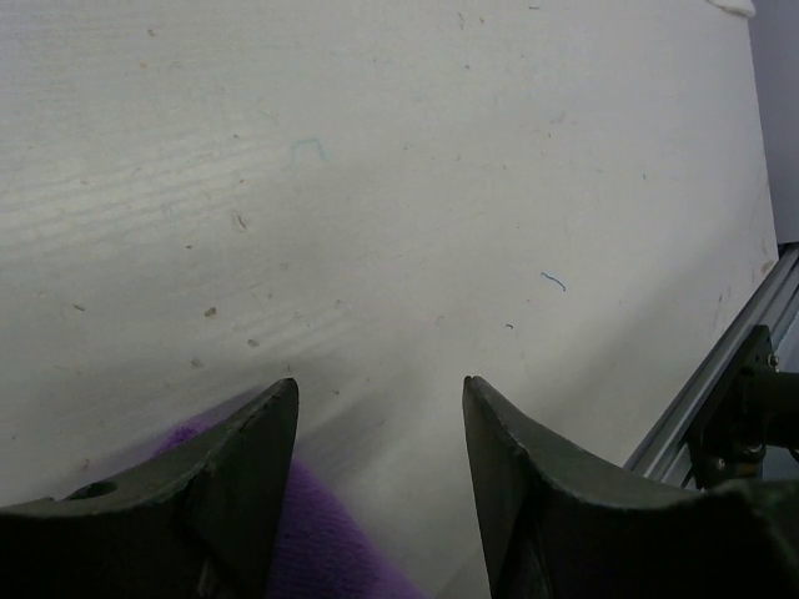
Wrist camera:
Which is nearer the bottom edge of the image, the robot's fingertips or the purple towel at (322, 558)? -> The purple towel at (322, 558)
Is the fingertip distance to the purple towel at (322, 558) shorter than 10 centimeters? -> Yep
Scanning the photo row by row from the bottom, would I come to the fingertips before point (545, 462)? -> Nope
